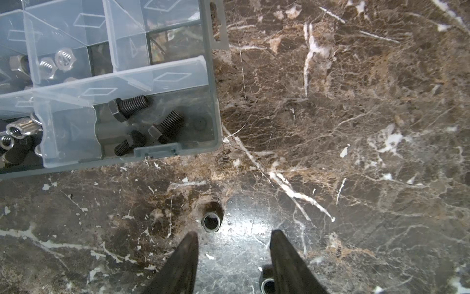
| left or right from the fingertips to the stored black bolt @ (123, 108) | left |
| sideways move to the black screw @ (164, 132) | 0.073 m to the left |
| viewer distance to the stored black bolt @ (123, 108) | 0.172 m |
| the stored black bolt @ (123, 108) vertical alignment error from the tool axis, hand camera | 0.043 m up |
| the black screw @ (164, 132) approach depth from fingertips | 0.094 m |
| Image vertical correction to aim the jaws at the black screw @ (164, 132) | up |
